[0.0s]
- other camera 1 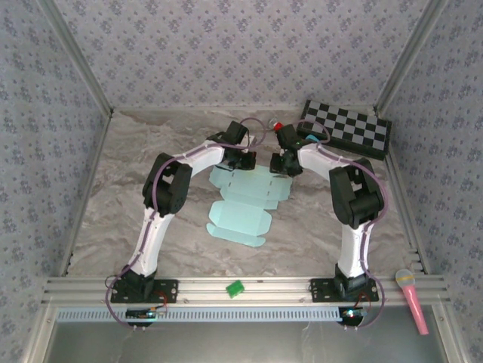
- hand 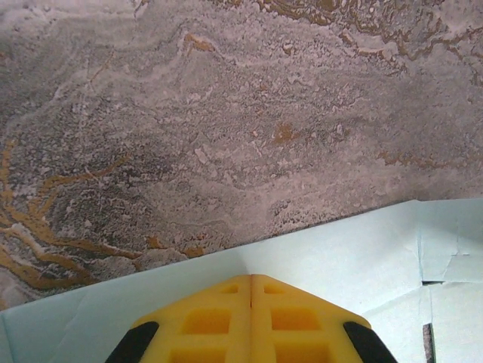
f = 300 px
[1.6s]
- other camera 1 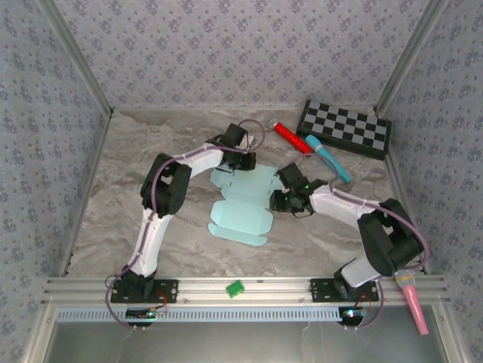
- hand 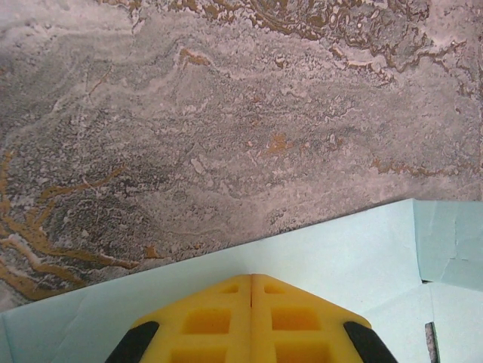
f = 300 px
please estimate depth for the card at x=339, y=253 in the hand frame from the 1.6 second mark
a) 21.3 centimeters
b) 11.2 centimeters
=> b
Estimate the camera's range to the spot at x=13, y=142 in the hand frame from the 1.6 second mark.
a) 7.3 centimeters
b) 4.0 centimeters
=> a
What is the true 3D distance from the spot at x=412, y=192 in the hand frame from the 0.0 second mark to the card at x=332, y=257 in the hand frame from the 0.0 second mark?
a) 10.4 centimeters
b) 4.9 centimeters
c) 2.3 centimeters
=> b
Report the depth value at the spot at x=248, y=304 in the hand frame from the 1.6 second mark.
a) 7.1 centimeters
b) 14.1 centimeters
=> a
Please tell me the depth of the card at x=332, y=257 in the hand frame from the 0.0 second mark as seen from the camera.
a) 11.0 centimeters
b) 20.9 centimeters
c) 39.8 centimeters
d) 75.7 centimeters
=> a
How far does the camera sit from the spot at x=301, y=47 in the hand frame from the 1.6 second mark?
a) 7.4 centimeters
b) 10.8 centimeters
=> b
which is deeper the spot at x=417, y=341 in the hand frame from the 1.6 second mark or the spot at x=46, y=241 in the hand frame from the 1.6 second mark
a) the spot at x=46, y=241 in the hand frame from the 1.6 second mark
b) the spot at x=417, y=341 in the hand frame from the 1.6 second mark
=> b
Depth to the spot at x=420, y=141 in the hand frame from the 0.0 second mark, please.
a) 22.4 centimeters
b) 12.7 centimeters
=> b
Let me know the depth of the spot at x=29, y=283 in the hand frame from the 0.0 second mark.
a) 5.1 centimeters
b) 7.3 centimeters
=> b
